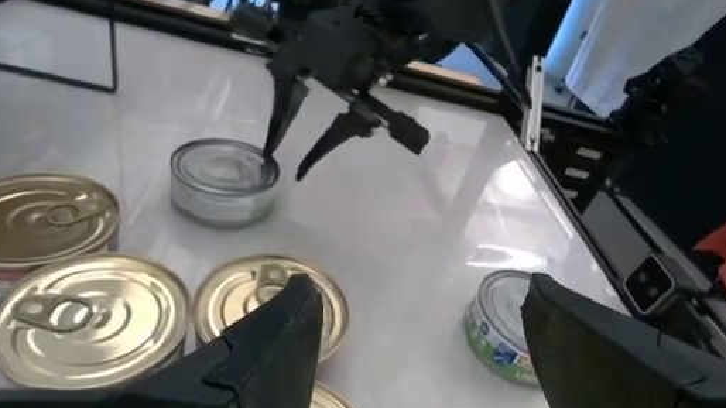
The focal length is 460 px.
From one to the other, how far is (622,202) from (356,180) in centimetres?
268.8

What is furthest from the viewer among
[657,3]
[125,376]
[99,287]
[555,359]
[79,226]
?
[657,3]

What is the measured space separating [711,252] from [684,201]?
354 mm

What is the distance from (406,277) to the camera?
37.4cm

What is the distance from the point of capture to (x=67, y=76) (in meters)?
0.499

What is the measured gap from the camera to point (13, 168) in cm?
36.4

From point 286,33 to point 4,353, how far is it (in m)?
0.270

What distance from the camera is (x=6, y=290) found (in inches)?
9.59

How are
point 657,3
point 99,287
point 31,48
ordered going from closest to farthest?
point 99,287
point 31,48
point 657,3

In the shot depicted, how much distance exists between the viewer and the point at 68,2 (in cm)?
65.0

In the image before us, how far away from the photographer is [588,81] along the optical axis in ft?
10.221

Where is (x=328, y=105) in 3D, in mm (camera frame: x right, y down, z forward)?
(-45, -131, 614)

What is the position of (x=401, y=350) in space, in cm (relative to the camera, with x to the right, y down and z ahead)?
(2.7, 10.1, 31.0)

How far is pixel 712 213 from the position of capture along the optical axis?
6.927ft

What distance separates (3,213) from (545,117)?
2.377 ft

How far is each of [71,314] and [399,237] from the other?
0.856ft

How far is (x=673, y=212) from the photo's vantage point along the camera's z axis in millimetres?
2344

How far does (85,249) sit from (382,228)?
0.778ft

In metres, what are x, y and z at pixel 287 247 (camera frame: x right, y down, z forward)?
(-0.060, 0.035, 0.368)

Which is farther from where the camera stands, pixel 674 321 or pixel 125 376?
pixel 674 321

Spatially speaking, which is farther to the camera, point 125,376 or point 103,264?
point 103,264

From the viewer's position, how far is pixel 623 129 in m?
0.792
